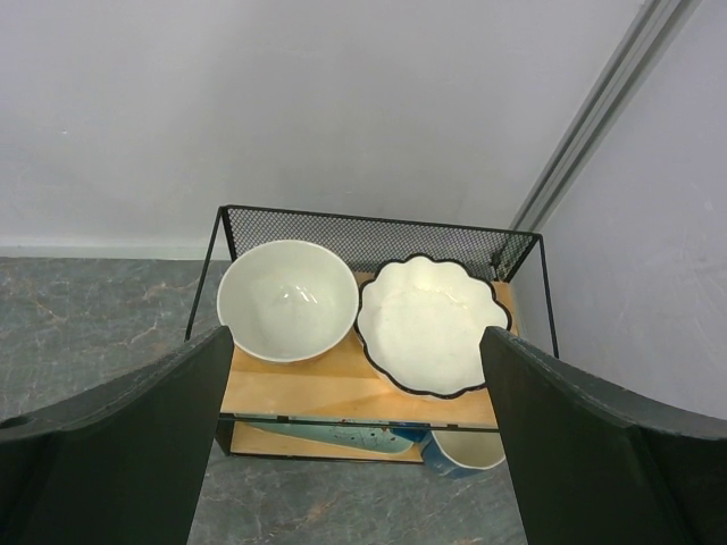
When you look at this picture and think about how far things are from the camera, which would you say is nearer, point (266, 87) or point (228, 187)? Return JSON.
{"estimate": "point (266, 87)"}
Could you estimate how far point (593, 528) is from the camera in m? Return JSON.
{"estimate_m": 0.079}
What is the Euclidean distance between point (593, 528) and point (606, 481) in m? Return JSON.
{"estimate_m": 0.011}
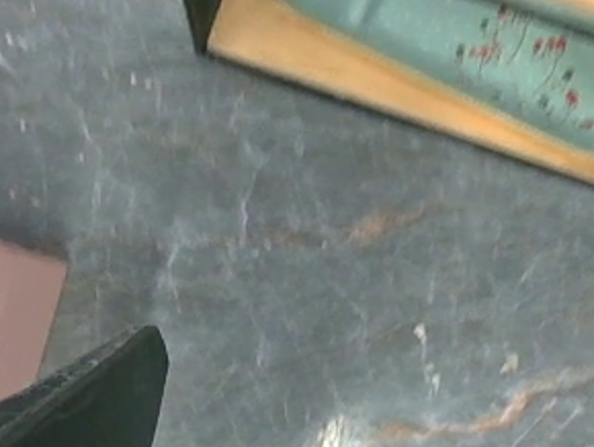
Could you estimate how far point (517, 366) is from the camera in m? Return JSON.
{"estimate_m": 0.387}
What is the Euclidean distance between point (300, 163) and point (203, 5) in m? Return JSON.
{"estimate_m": 0.086}
